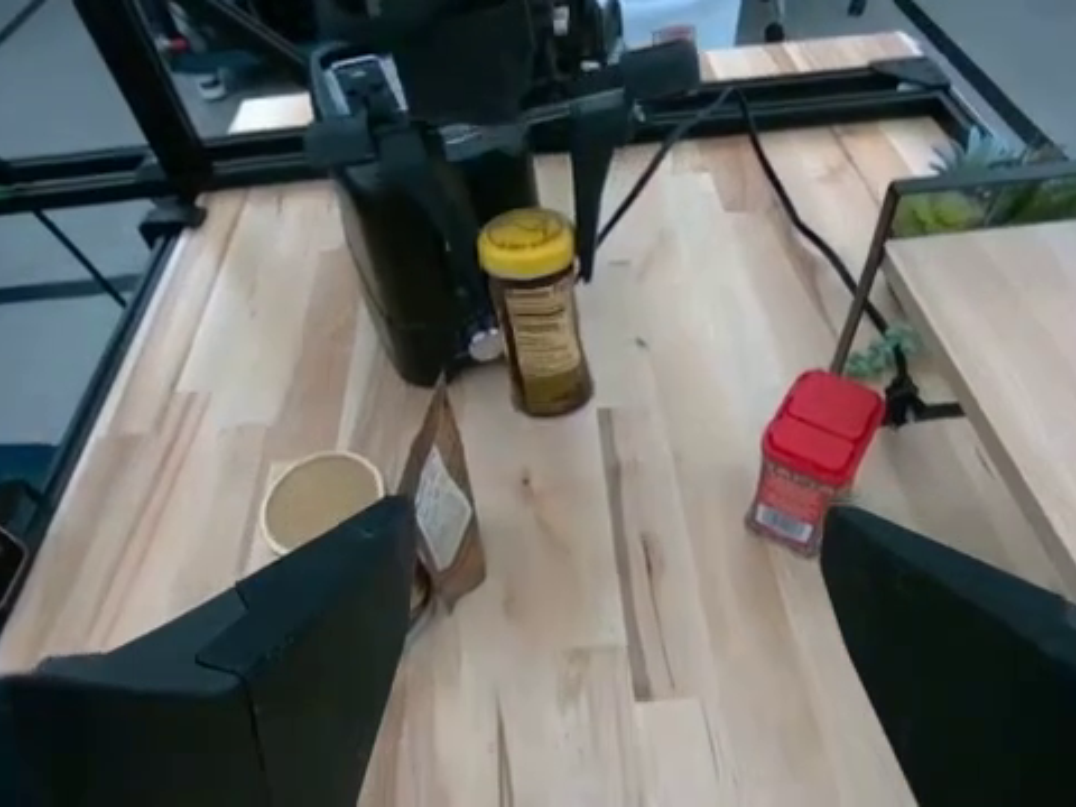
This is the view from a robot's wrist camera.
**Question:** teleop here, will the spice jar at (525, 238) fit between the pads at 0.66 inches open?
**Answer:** No

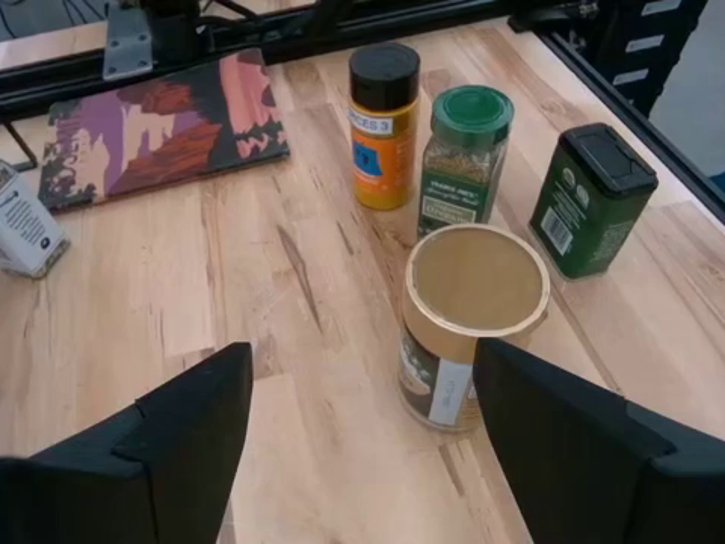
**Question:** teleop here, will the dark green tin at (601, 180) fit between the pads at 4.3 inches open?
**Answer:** Yes

